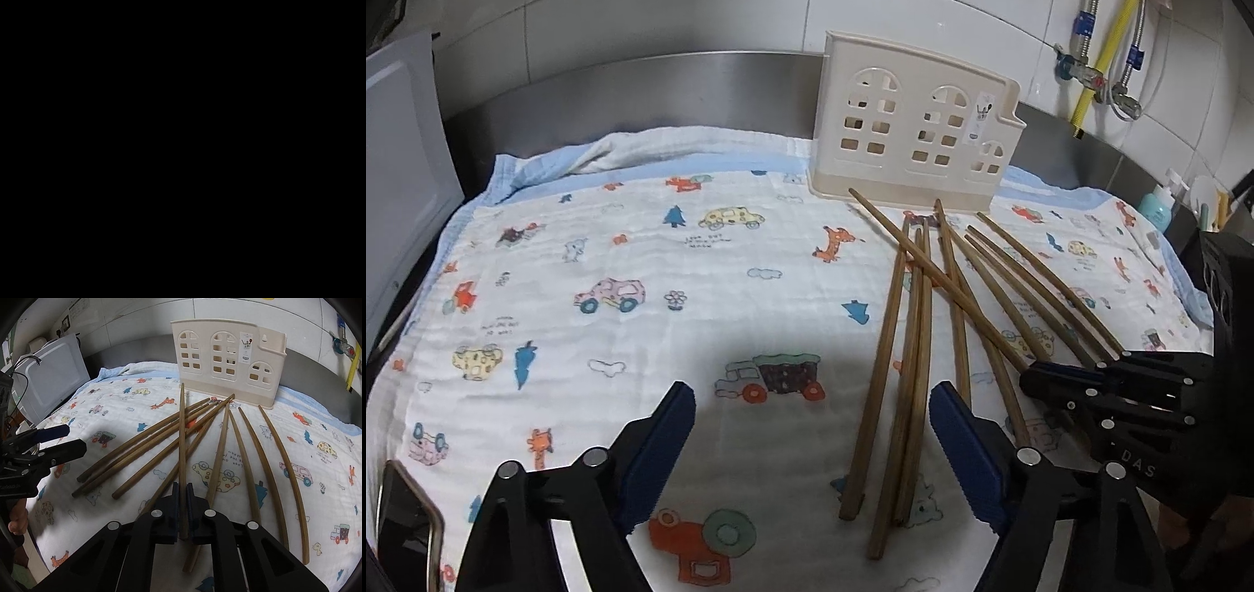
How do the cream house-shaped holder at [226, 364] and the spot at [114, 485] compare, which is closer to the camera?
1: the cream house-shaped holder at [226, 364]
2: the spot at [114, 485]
2: the spot at [114, 485]
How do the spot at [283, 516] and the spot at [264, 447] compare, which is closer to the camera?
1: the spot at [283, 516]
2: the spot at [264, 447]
1: the spot at [283, 516]
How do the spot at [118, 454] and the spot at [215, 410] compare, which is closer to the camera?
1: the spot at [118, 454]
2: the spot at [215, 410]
1: the spot at [118, 454]
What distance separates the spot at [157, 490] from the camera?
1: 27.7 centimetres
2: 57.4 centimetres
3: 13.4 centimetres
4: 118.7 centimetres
3: 13.4 centimetres
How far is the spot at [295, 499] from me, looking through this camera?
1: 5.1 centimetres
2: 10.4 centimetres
2: 10.4 centimetres
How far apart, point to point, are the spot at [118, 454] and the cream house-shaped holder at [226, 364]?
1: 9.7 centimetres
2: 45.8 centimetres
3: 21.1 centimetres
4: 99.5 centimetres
3: 21.1 centimetres
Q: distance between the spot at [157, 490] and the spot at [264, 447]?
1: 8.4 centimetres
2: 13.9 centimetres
2: 13.9 centimetres
